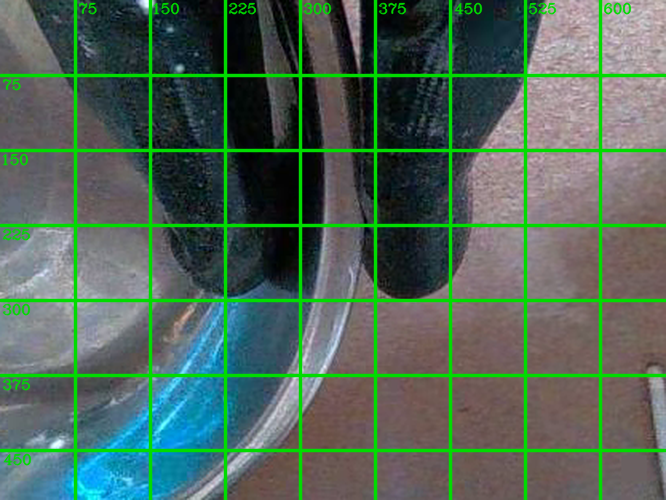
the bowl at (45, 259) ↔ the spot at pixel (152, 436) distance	4.2 centimetres
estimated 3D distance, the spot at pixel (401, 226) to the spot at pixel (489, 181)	6.2 centimetres
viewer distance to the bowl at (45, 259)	13.2 centimetres
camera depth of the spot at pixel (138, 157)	6.9 centimetres
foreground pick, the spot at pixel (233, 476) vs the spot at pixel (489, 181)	the spot at pixel (233, 476)
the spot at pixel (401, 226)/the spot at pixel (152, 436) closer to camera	the spot at pixel (401, 226)
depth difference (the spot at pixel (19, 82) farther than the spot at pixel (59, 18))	5.5 centimetres
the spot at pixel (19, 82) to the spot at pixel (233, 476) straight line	7.7 centimetres
